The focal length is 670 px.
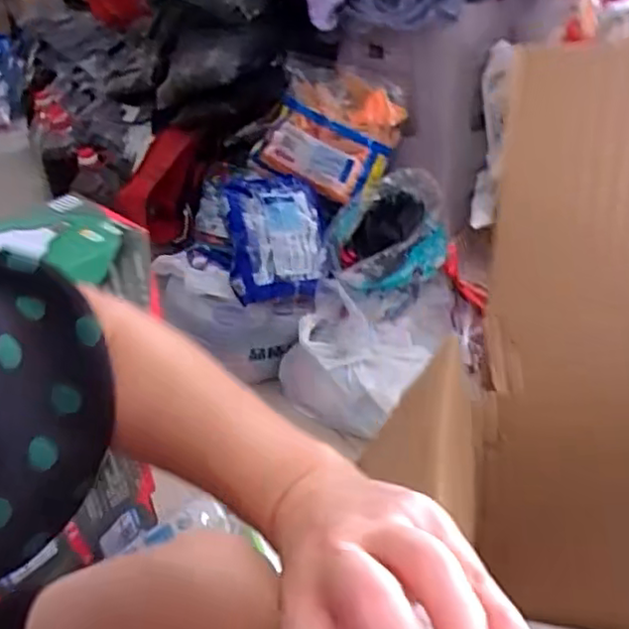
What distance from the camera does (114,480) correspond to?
0.746m

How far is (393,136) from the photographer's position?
120.4 cm

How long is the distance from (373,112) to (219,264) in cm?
40.9

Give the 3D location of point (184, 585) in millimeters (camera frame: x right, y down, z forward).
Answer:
(-93, 194, 476)

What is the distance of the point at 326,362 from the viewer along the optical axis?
1.155 meters

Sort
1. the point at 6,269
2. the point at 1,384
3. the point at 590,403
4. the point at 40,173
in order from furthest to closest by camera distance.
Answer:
the point at 40,173
the point at 590,403
the point at 6,269
the point at 1,384

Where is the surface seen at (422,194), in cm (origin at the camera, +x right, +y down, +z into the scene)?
(19.6, -21.7, 121.0)

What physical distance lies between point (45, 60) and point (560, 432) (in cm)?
201.7

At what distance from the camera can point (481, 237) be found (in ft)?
4.214

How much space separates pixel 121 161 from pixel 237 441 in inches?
62.09

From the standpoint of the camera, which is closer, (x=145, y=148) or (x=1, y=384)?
(x=1, y=384)

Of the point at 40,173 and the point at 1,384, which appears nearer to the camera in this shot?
the point at 1,384

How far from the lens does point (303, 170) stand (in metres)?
1.236

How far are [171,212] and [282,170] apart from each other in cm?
50.8

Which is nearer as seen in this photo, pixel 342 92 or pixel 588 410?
pixel 588 410

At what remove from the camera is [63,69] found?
2025mm

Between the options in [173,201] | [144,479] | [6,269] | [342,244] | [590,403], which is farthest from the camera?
[173,201]

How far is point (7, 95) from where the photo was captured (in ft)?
8.409

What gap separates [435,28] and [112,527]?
3.072 ft

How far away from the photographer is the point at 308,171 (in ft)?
4.050

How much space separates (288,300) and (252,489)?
2.857ft

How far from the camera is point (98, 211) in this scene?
62.1 centimetres

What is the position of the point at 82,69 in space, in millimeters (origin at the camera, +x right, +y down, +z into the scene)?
(-692, -731, 1990)
